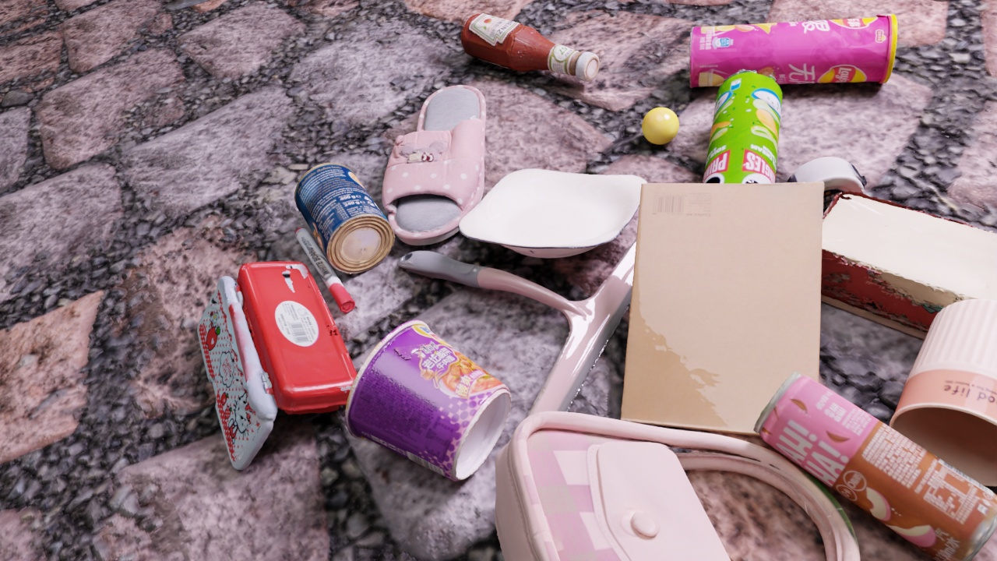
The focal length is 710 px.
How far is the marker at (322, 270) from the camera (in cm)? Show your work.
Edges: (299, 228), (350, 311)
Physical span across the view ≈ 10.5 cm
Apparent span = sqrt((350 - 299)^2 + (311 - 228)^2) = 97 px
Distance from the camera = focal length * physical span / apparent span = 710 * 10.5 / 97 = 76.9 cm
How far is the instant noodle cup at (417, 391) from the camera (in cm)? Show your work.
Edges: (358, 370), (500, 433)
Physical span across the view ≈ 12.6 cm
Apparent span = sqrt((500 - 358)^2 + (433 - 370)^2) = 155 px
Distance from the camera = focal length * physical span / apparent span = 710 * 12.6 / 155 = 57.7 cm
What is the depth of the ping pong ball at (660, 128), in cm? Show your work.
Edges: (660, 106), (660, 145)
Physical span across the view ≈ 4.3 cm
Apparent span = 145 - 106 = 39 px
Distance from the camera = focal length * physical span / apparent span = 710 * 4.3 / 39 = 78.3 cm
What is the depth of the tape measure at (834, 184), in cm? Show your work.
Edges: (817, 158), (863, 194)
Physical span across the view ≈ 5.4 cm
Apparent span = sqrt((863 - 817)^2 + (194 - 158)^2) = 58 px
Distance from the camera = focal length * physical span / apparent span = 710 * 5.4 / 58 = 66.1 cm
